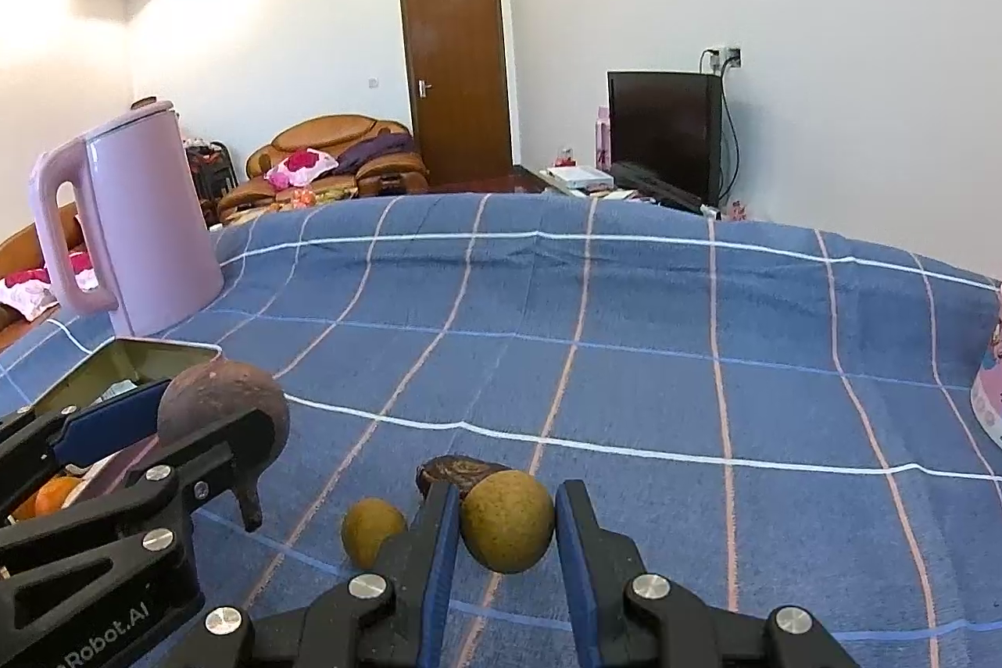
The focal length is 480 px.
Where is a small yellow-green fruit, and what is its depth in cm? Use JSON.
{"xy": [507, 510], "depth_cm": 11.6}
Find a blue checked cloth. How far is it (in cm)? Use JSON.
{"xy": [755, 394], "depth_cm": 24.1}
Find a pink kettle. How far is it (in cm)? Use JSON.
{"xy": [155, 267], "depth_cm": 35.6}
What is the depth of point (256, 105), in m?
3.283
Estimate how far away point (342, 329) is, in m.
0.336
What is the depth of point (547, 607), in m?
0.154
